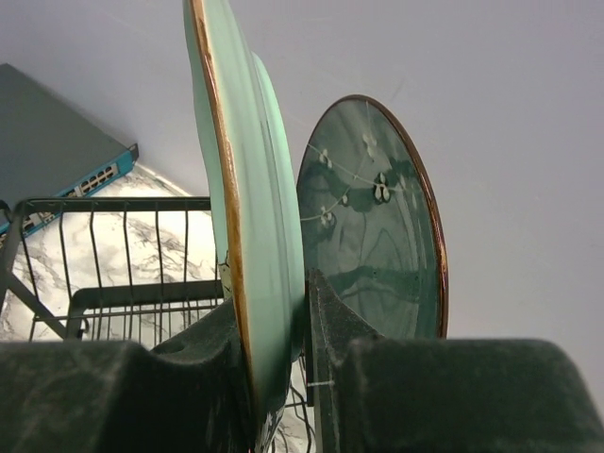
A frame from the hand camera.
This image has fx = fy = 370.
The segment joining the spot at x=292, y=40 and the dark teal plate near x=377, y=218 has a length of 224 mm.
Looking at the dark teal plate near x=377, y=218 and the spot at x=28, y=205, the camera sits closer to the dark teal plate near x=377, y=218.
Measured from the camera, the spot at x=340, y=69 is 349 mm away.
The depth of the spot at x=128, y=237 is 548 mm.
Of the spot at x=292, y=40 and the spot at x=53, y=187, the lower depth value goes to the spot at x=292, y=40.
